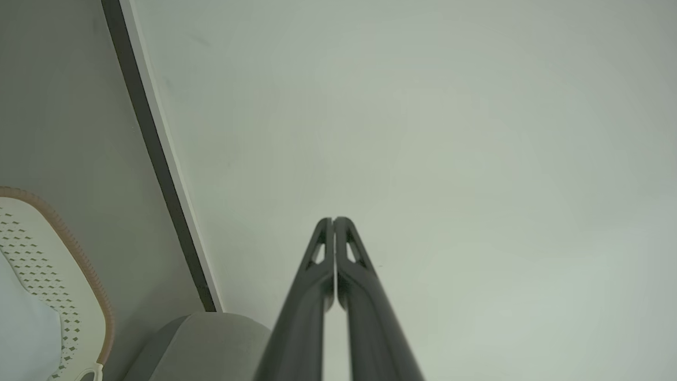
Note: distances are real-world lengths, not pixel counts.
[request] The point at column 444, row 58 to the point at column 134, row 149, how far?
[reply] I'd say 72 cm.
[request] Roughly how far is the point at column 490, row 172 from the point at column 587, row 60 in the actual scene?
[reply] Roughly 29 cm.
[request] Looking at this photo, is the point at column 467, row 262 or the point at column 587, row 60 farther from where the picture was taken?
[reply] It would be the point at column 467, row 262.
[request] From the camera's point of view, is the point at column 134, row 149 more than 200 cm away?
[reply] No.
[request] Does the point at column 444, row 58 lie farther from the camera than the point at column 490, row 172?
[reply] No.
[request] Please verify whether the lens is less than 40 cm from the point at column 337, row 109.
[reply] No.
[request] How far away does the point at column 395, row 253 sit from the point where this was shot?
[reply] 82 cm.
